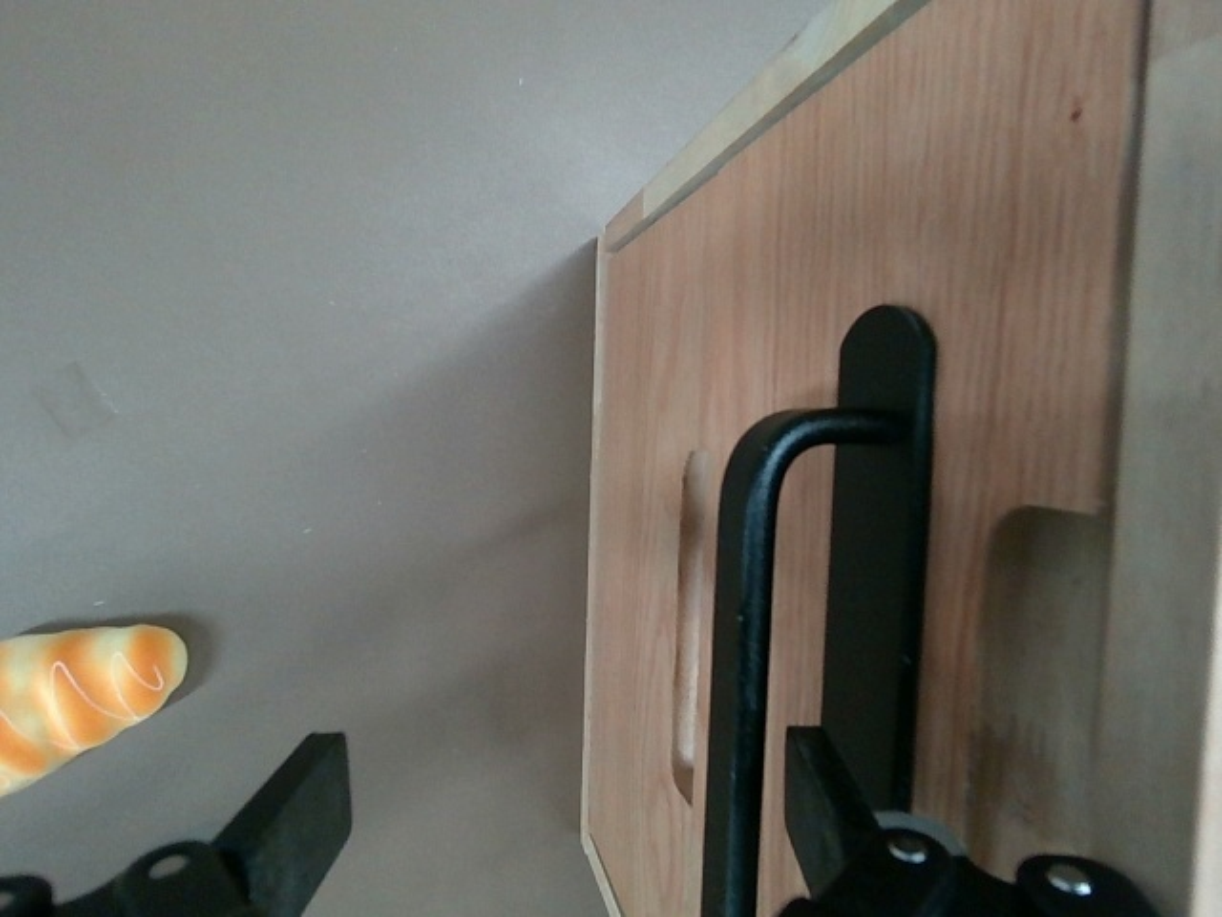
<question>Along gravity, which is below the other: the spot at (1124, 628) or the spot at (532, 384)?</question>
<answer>the spot at (532, 384)</answer>
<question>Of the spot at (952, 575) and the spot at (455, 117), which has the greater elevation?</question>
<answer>the spot at (952, 575)</answer>
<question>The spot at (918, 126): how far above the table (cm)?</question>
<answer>about 25.5 cm</answer>
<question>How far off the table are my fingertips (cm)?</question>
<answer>about 22.7 cm</answer>
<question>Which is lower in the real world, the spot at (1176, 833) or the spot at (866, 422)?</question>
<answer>the spot at (866, 422)</answer>
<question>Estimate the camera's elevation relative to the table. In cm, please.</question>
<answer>about 38.3 cm</answer>
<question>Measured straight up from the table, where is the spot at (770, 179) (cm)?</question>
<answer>about 19.2 cm</answer>
